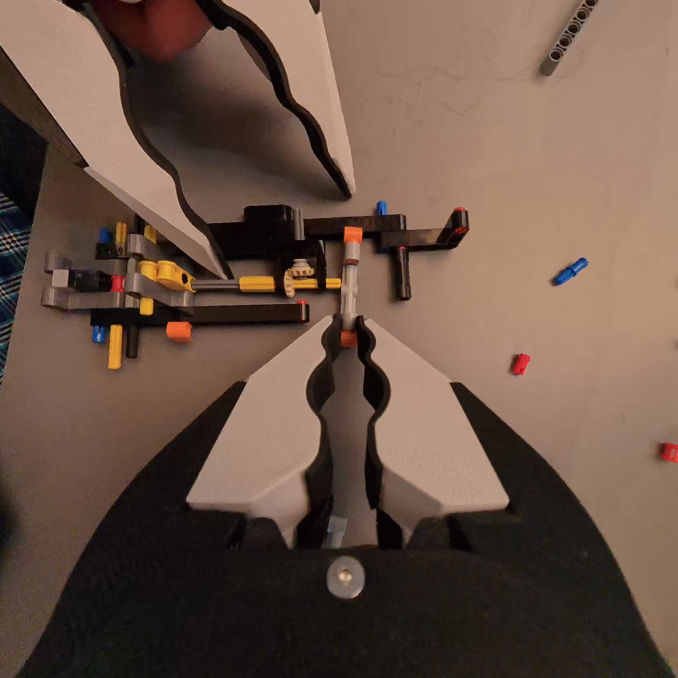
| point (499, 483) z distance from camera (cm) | 6.5 |
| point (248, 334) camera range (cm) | 16.6 |
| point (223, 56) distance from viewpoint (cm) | 18.0 |
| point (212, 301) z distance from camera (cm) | 16.8 |
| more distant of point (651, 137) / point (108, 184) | point (651, 137) |
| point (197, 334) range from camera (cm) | 16.7 |
